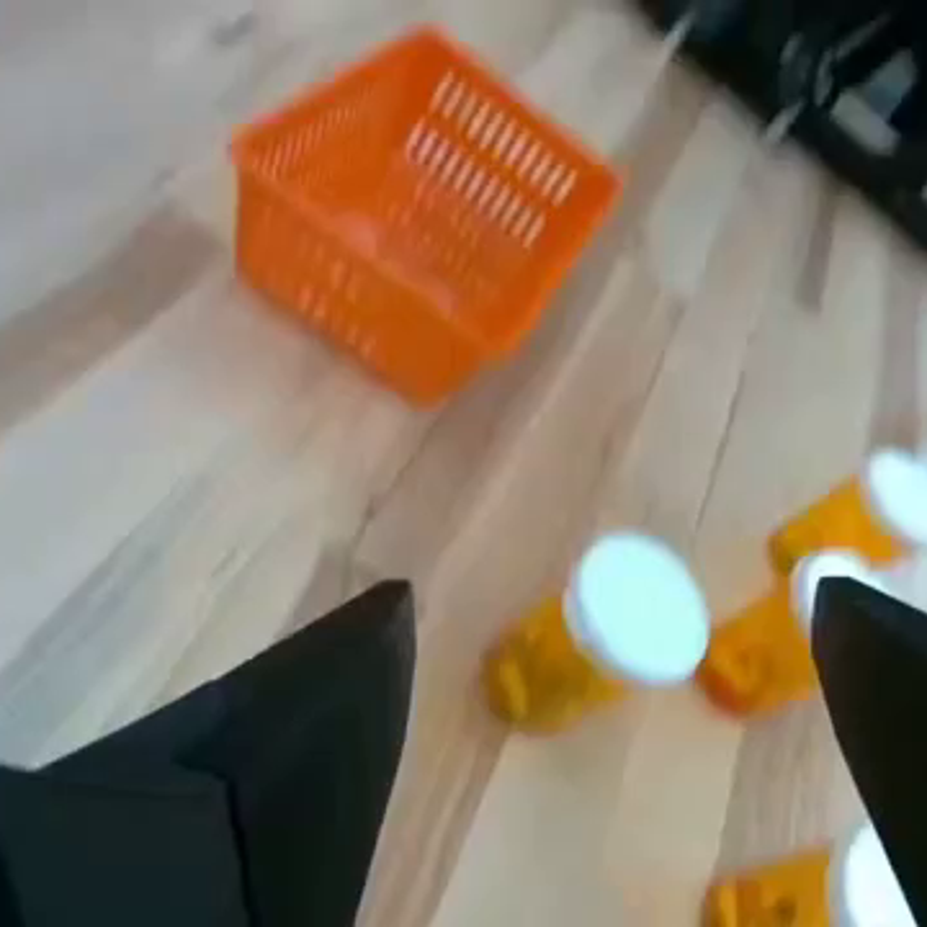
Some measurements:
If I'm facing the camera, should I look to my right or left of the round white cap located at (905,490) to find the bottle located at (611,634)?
Right.

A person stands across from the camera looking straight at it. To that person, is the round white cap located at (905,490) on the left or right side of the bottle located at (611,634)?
Left.

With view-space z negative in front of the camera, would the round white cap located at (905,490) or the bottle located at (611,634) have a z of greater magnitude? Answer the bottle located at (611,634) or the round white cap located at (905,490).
The round white cap.

